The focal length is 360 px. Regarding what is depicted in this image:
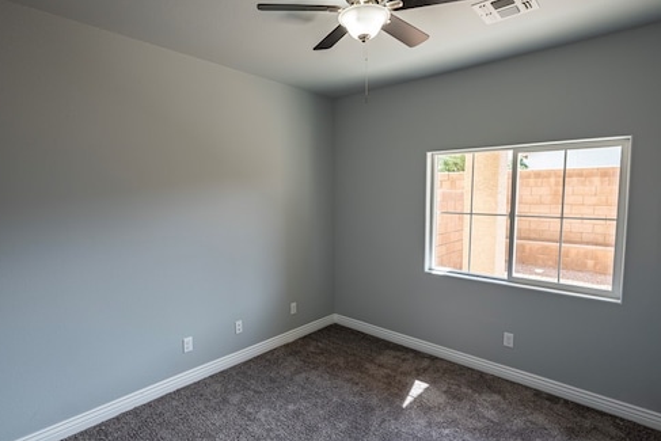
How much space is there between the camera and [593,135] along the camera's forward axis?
243 centimetres

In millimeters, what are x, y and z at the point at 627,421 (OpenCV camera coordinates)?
(1936, 1311, 2353)

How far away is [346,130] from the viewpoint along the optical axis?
3.83m

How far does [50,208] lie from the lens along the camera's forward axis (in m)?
2.10

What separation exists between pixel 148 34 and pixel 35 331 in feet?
6.37

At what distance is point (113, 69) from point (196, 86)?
57cm

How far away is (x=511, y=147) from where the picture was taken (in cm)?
280

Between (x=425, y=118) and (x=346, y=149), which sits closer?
(x=425, y=118)

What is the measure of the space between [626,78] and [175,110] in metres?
3.04

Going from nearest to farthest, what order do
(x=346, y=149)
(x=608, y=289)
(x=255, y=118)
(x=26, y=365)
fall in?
(x=26, y=365) < (x=608, y=289) < (x=255, y=118) < (x=346, y=149)

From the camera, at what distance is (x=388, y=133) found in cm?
350

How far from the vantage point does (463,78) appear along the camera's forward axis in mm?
2985

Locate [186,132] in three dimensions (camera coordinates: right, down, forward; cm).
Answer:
(-109, -67, 271)

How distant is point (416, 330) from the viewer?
11.3ft

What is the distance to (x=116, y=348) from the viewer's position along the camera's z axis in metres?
2.40

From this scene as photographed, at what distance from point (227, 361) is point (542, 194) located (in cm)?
287

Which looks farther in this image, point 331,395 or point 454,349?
point 454,349

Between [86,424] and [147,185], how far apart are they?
158 cm

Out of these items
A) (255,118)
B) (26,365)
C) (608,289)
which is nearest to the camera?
(26,365)

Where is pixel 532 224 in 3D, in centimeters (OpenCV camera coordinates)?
(158, 3, 282)

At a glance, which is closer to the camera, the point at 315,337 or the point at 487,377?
the point at 487,377

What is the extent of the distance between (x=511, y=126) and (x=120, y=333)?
321cm

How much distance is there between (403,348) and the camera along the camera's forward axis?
347 cm
